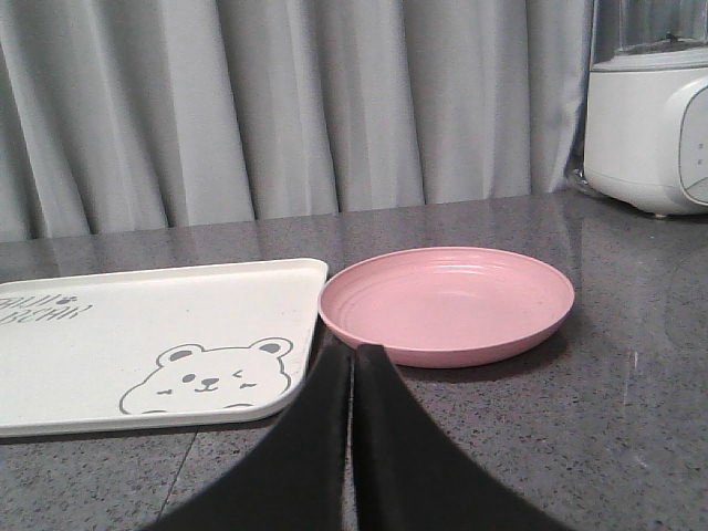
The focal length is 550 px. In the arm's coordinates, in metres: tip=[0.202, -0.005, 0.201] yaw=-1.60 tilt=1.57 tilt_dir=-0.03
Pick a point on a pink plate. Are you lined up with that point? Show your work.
Pink plate: at (448, 304)
Going straight down, the gripper lands: below the picture
Gap right in the picture ≈ 0.068 m
Gap up in the picture ≈ 0.307 m
Picture right, in the arm's axes = (cos(yaw), sin(yaw)) = (cos(-1.60), sin(-1.60)) = (-0.029, -1.000)
Picture up, in the arm's axes = (-sin(yaw), cos(yaw)) = (1.000, -0.029)
Move = gap right * picture right + gap up * picture up = 0.068 * (-0.029, -1.000) + 0.307 * (1.000, -0.029) = (0.305, -0.077) m
Goal = tip + move = (0.202, -0.005) + (0.305, -0.077) = (0.507, -0.082) m
Length of the move = sqrt(0.305^2 + (-0.077)^2) = 0.315 m
Lined up (within 0.02 m)? 0.315 >= 0.02, so no
